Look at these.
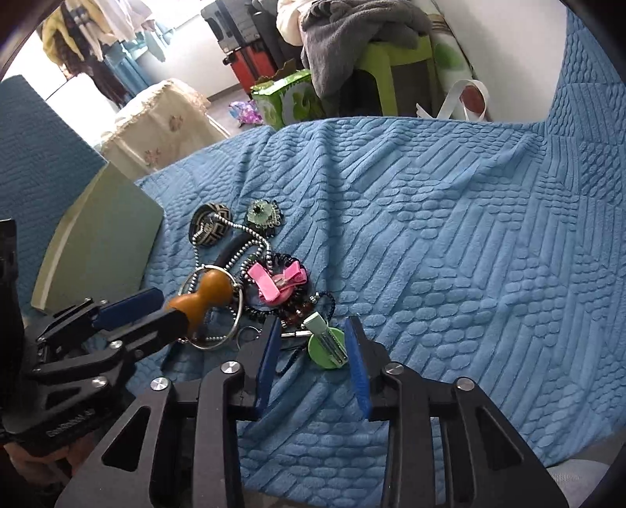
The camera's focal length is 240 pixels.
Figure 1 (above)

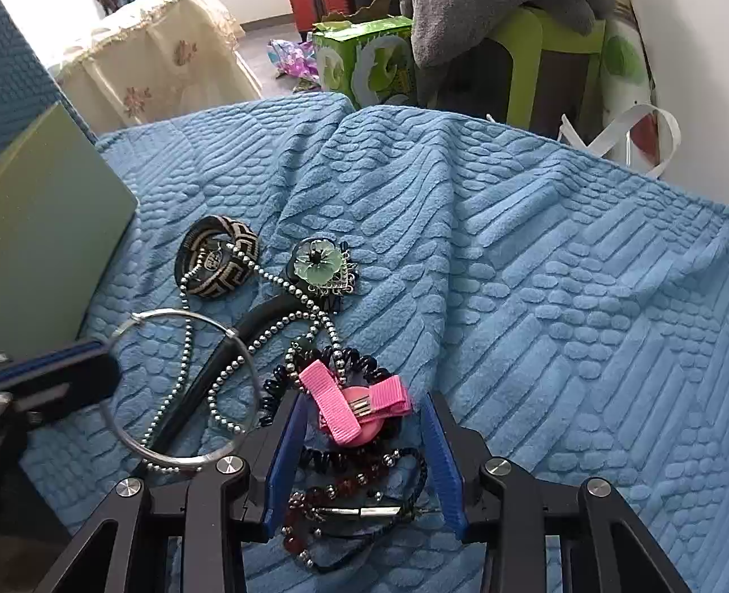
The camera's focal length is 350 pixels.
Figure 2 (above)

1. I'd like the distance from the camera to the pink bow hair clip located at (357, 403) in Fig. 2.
0.113 meters
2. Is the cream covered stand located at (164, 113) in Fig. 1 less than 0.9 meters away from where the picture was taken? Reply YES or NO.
YES
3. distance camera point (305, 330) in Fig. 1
0.144 meters
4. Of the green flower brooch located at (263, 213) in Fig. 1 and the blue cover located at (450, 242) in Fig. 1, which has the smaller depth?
The blue cover
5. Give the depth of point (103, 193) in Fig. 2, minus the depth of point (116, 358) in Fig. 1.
0.101 meters
